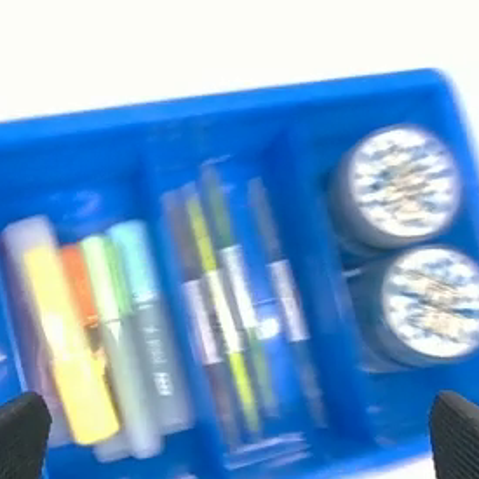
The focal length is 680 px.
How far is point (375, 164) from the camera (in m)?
0.373
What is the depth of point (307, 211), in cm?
38.5
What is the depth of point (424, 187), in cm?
38.1
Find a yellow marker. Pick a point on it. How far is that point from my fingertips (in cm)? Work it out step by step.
Where the fingertips would meet: pixel (231, 436), depth ≈ 14.8 cm
Yellow marker: pixel (32, 241), depth ≈ 35.1 cm
Forward = object depth - fingertip depth = 35.1 - 14.8 = 20.3 cm
Right of the fingertips ≈ -11.4 cm
Down from the fingertips ≈ -6.7 cm
Total distance = sqrt(forward^2 + right^2 + down^2) = sqrt(20.3^2 + (-11.4)^2 + (-6.7)^2) = 24.2 cm
